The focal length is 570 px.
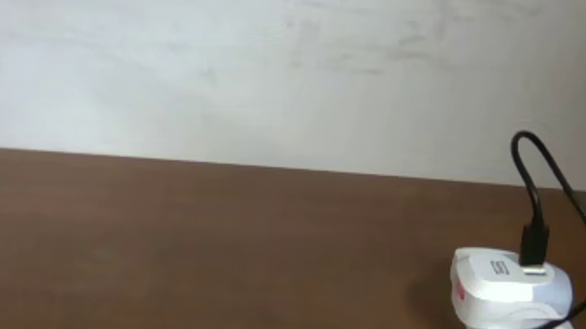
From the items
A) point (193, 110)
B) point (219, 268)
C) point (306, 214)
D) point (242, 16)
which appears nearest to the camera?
point (219, 268)

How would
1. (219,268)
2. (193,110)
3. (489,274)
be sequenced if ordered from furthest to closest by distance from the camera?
(193,110)
(219,268)
(489,274)

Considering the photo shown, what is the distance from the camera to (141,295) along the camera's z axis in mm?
402

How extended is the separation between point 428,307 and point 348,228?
0.124m

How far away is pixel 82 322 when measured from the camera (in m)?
0.369

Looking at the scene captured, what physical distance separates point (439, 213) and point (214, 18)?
29.3 centimetres

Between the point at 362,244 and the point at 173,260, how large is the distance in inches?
6.41

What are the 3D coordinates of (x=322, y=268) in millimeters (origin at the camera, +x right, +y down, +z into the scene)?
(24, 84, 450)

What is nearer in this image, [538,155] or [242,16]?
[242,16]

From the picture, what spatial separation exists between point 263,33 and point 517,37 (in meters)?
0.249

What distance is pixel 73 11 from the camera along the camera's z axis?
577 millimetres

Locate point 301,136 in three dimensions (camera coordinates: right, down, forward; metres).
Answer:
(0.009, -0.029, 0.619)

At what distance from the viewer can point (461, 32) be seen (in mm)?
570

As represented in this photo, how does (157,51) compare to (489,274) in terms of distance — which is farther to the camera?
(157,51)

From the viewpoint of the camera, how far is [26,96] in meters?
0.614

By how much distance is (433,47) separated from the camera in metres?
0.577

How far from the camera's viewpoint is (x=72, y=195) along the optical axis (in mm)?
540

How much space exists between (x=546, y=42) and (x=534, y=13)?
3.3 cm

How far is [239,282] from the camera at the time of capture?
0.424 metres

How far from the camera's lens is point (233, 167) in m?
0.627

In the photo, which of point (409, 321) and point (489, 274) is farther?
point (409, 321)

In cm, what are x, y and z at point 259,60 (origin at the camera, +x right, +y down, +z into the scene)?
(-3.4, -10.5, 58.9)

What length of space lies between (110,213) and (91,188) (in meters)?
0.058
